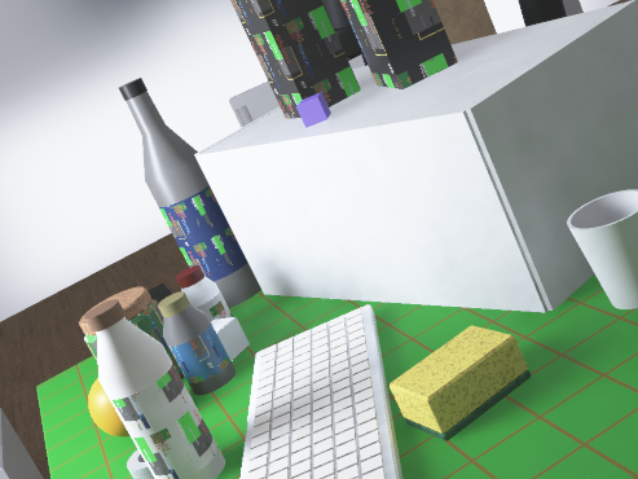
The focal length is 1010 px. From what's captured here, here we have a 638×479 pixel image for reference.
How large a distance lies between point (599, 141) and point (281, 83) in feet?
1.272

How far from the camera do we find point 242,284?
127.6 cm

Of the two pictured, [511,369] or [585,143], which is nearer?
[511,369]

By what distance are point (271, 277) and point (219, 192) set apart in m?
0.121

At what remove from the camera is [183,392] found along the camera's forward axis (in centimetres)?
85.7

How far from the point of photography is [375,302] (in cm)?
107.7

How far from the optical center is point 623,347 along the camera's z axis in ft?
2.491

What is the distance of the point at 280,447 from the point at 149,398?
0.373 ft

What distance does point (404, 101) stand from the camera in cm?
96.9

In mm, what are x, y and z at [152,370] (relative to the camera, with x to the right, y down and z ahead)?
(-135, 107, 835)

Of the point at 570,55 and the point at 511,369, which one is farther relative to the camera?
the point at 570,55

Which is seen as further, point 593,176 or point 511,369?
point 593,176

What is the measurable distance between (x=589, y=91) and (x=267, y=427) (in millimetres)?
416

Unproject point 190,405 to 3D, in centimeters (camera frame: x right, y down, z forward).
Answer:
(-10.7, 14.0, 86.1)

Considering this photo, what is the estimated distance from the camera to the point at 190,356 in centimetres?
103.8

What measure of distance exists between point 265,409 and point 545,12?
0.586 metres

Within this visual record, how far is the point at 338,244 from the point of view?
107.6cm

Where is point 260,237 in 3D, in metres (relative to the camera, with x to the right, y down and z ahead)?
(-0.069, -0.002, 1.200)

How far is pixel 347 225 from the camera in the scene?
1.044 m

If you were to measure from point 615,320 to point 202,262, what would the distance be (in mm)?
601

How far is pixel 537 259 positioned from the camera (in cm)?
86.0
